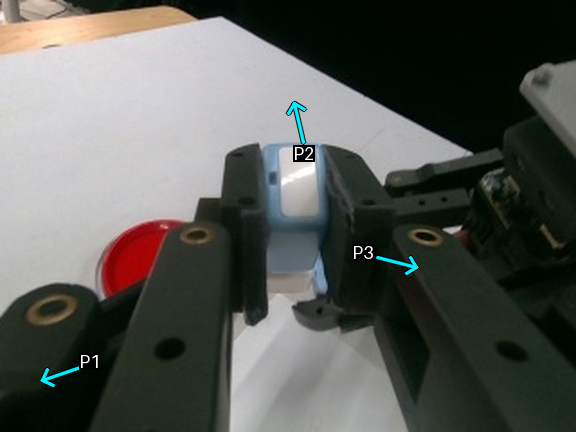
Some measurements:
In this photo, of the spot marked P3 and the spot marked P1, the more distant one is the spot marked P3.
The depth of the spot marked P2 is 455 mm.
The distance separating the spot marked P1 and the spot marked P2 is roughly 437 mm.
